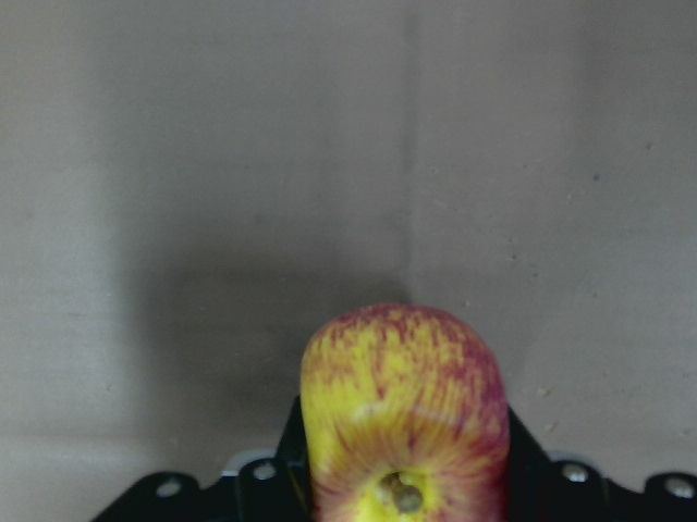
Of pixel 155,479 and pixel 120,154, the one nearer the lens is pixel 155,479.
Measured in 3D, the distance from pixel 408,164 to pixel 657,21 is 88 millimeters.
Measured from the camera, pixel 408,164 is 169 millimeters away.
Pixel 62,145 and pixel 155,479 sit about 123 millimeters from each other.
As the crow flies, pixel 120,154 to pixel 413,504 is 142 millimeters.
In camera coordinates, pixel 413,504 has a depth of 120 millimeters.
The photo places pixel 657,21 at a depth of 157 millimeters.
